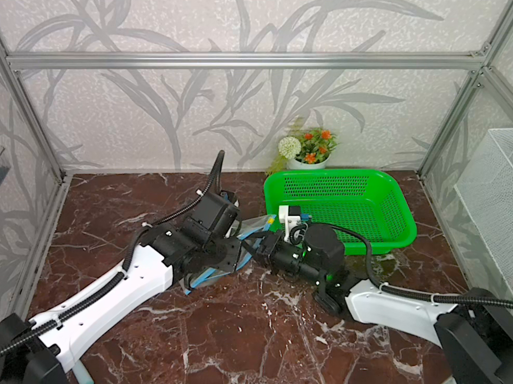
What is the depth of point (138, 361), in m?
0.858
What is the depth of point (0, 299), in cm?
96.9
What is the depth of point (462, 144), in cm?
109.3
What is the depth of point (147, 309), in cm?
93.9
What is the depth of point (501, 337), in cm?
49.4
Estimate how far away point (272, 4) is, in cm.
88.1
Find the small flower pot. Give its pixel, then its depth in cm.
(312, 149), 109.2 cm
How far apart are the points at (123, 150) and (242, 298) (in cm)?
60.3
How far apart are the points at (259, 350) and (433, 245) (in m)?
0.578
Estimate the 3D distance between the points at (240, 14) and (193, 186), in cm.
50.7
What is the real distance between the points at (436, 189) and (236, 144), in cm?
66.0
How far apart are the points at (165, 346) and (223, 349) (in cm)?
13.3
